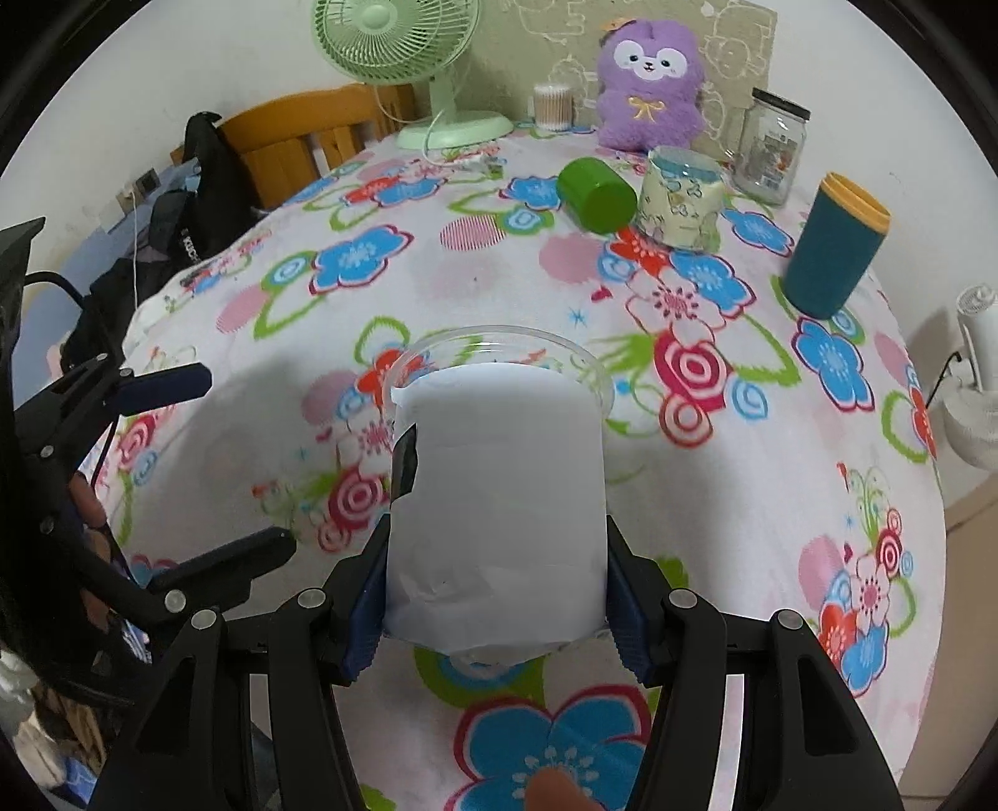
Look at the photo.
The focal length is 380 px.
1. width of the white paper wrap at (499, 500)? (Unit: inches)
~2.1 inches
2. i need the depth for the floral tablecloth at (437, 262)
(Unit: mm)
~253 millimetres
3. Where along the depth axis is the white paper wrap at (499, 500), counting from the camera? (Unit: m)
~0.086 metres
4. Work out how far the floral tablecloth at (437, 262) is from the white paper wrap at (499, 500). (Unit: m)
~0.218 metres
